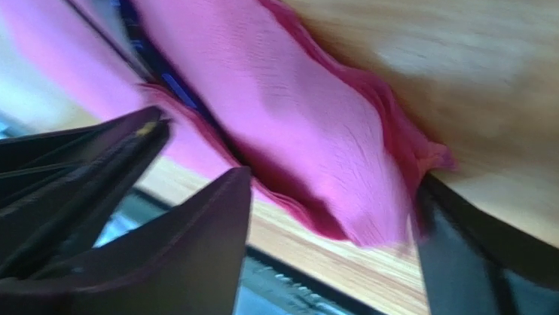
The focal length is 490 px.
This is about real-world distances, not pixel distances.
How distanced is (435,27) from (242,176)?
2.69 inches

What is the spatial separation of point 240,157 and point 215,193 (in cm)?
8.5

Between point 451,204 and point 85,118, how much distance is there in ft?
0.994

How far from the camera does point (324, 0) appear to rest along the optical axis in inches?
4.26

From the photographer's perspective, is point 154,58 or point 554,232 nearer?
point 554,232

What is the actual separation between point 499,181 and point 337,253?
0.146m

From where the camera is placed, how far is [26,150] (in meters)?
0.214

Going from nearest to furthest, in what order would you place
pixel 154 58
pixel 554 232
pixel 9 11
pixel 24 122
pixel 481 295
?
1. pixel 481 295
2. pixel 554 232
3. pixel 154 58
4. pixel 9 11
5. pixel 24 122

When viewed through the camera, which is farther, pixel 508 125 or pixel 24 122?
pixel 24 122

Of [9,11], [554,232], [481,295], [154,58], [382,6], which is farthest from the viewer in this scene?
[9,11]

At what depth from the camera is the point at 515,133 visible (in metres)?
0.105

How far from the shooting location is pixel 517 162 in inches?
4.44

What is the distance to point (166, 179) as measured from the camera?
36.0 centimetres

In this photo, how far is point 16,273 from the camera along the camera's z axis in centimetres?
17.7

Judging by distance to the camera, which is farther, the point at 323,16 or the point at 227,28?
the point at 227,28

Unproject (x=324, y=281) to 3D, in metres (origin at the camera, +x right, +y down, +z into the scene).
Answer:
(0.031, 0.082, 0.328)

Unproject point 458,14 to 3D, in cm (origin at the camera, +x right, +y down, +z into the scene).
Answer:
(3.5, -2.7, 8.9)

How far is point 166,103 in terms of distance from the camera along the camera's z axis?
0.678ft

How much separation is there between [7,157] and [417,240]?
170mm

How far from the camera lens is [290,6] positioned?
0.117 metres

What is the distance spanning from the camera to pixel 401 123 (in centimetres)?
12.6

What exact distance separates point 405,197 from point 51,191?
0.124m

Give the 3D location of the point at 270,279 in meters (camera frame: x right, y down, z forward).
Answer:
(-0.006, 0.102, 0.423)
